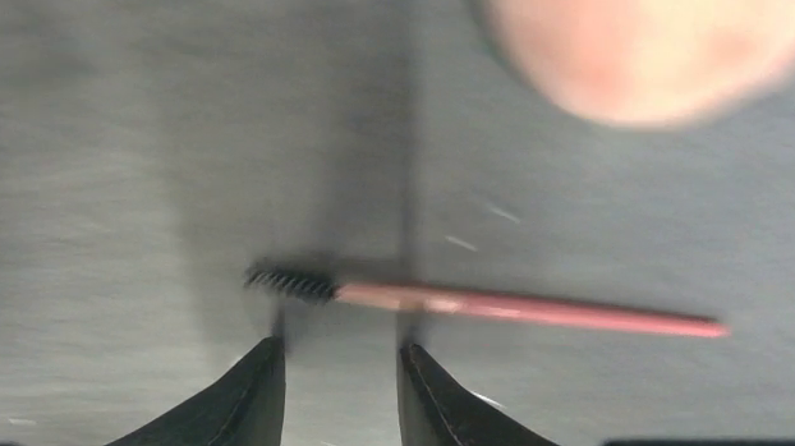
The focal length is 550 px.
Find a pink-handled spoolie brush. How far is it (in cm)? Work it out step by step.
Location: (306, 285)
Edges: (245, 278), (725, 335)
Span in pixels = sqrt((725 - 245)^2 + (335 - 278)^2) = 483 px
Actual span: about 12.2 cm
Distance from the camera = focal length * actual span / span in pixels = 550 * 12.2 / 483 = 13.9 cm
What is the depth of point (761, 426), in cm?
15.5
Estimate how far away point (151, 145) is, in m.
0.120
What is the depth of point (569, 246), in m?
0.128
